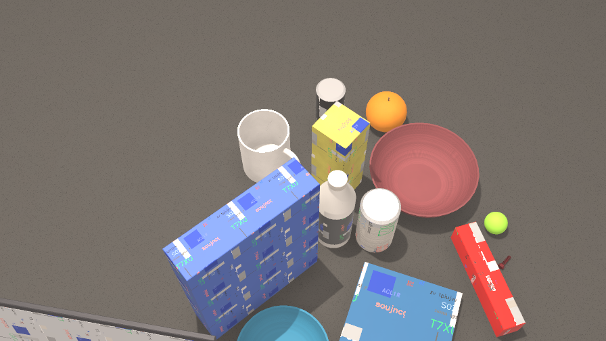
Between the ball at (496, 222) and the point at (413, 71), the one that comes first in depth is the ball at (496, 222).
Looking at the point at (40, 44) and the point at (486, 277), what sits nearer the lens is the point at (486, 277).
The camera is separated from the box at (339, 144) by 0.97 meters.
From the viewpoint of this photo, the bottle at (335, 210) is 0.97 meters away.
